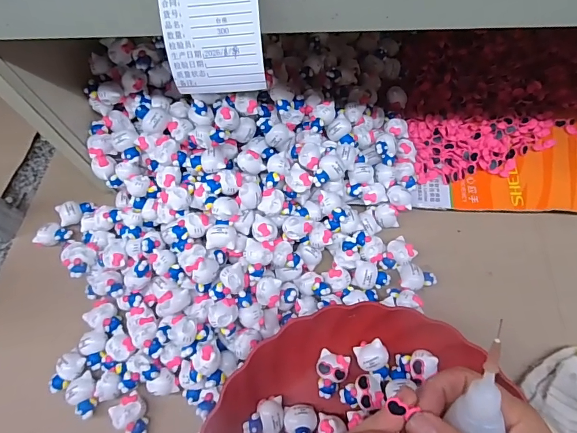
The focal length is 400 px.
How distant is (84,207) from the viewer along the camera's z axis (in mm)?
461

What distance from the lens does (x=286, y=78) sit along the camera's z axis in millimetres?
400

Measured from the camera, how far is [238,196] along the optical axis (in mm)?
375

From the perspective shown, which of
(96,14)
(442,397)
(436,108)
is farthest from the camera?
(436,108)

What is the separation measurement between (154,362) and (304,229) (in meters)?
0.171

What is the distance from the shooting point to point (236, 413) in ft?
1.087

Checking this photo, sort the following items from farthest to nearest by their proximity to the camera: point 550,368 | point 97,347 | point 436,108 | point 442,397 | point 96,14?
1. point 436,108
2. point 97,347
3. point 550,368
4. point 96,14
5. point 442,397

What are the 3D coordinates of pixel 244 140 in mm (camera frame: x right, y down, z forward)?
(-42, -76, 393)

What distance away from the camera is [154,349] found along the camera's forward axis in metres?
0.362

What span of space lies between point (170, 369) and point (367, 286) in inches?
7.31

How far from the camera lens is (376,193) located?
0.396 meters

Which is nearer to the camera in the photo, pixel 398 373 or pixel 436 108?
pixel 398 373

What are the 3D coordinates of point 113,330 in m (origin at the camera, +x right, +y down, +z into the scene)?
(-0.160, 0.103, 0.395)

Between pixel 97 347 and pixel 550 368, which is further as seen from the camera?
pixel 97 347

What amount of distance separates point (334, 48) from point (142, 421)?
16.11 inches

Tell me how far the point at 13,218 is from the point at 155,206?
0.604ft

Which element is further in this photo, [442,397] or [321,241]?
[321,241]

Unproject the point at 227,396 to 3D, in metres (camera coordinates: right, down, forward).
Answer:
(-0.045, 0.136, 0.325)

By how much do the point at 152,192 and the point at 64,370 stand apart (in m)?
0.170

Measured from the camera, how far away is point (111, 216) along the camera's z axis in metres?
0.421

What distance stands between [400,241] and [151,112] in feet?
0.869

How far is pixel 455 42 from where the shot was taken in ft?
1.539

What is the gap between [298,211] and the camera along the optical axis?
38.8 centimetres
